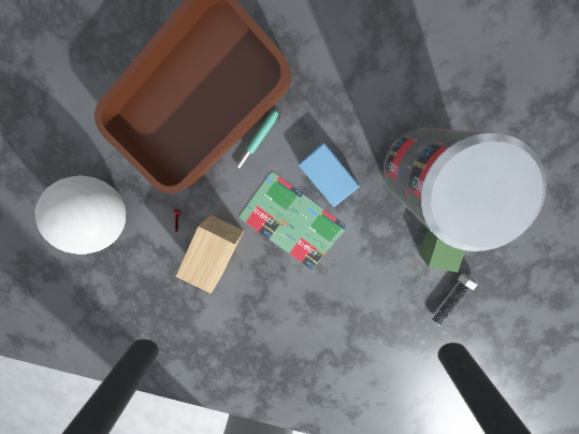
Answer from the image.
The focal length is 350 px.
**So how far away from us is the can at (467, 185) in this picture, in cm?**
It's 18.9 cm away.

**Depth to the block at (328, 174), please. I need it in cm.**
Its depth is about 29.8 cm.

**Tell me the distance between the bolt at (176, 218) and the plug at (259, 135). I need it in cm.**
Somewhere around 11.0 cm.

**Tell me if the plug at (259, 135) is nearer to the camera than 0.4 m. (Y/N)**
Y

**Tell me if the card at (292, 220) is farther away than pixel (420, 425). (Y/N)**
N

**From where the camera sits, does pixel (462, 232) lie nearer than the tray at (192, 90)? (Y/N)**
Y

